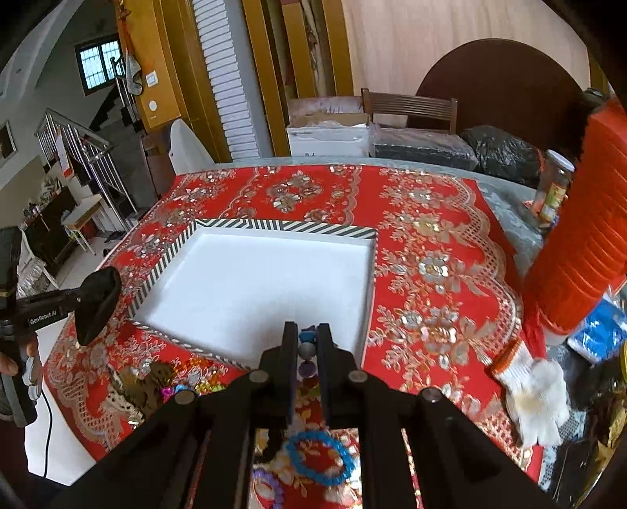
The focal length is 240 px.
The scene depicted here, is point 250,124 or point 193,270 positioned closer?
point 193,270

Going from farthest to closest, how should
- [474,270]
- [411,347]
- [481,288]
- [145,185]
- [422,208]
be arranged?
[145,185]
[422,208]
[474,270]
[481,288]
[411,347]

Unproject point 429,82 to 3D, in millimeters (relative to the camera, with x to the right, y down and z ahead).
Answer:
(563, -828, 712)

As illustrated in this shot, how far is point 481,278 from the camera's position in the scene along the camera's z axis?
0.284m

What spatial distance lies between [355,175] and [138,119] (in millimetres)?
3891

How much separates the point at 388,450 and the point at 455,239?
396 millimetres

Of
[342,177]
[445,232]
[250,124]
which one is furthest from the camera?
[250,124]

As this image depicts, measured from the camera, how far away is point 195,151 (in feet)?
3.466

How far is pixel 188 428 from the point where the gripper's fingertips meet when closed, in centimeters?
8.6

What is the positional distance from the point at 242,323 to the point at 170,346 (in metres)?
0.113

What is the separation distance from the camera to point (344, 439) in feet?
0.614

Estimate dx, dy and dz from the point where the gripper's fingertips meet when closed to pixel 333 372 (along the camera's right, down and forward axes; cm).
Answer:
(1.0, 0.2, -4.6)

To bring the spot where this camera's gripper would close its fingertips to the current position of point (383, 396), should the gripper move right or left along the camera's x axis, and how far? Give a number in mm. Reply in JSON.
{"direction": "right", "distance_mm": 24}

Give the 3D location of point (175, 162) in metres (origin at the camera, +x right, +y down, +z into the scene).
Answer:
(-0.696, -0.579, 1.089)

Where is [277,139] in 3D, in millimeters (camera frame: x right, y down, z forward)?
(-127, -653, 1092)

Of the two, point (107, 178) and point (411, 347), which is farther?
point (107, 178)

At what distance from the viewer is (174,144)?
1.019m

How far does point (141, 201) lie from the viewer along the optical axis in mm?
2072

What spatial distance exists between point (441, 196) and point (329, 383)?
495 mm

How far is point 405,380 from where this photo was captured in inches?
8.59

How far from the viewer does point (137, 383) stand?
0.737 ft

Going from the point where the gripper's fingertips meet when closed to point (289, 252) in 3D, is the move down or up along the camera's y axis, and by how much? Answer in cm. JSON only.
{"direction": "up", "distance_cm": 6.0}

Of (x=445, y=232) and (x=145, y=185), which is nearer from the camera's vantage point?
(x=445, y=232)

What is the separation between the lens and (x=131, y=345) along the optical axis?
0.941 feet

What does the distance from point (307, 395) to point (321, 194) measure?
391 millimetres

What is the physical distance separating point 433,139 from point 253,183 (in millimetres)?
573

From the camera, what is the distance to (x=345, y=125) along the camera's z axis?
76.6 centimetres
